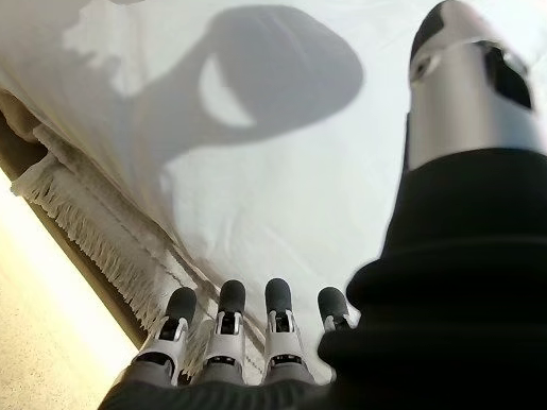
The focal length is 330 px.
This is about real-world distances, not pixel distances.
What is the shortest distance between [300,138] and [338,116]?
0.039 metres

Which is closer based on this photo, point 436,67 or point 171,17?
point 436,67

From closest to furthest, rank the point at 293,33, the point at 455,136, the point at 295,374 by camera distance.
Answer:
the point at 455,136
the point at 295,374
the point at 293,33

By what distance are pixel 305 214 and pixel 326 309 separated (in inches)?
6.82

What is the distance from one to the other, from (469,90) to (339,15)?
287 millimetres

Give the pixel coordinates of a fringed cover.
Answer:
[120, 253]

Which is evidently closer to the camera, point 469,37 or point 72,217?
point 469,37

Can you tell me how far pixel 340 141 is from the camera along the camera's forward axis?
1.016 feet

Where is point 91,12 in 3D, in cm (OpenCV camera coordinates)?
(-17.2, -18.3, 30.5)

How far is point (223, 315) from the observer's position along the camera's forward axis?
5.33 inches

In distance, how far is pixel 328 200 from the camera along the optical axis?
30.2 cm

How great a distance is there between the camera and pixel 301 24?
295 mm

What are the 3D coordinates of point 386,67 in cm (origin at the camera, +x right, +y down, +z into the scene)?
(9.7, -11.9, 29.0)

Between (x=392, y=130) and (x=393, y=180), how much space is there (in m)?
0.046

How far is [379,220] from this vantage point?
0.962 ft

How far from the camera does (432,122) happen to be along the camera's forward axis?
0.065m

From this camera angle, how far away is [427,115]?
0.066m

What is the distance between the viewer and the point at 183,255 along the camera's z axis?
0.321m
